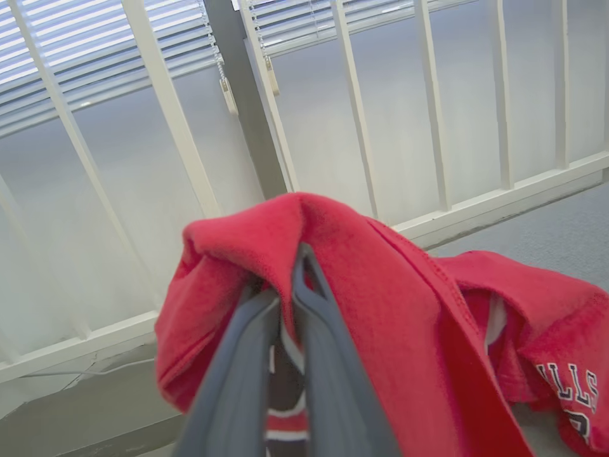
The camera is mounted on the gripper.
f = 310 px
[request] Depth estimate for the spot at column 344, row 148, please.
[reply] 37.0 in
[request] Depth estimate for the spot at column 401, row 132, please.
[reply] 36.2 in
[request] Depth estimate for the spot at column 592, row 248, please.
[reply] 14.2 in
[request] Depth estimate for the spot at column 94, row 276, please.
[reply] 34.8 in
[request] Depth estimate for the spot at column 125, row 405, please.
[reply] 28.0 in
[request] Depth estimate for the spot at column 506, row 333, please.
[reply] 8.7 in
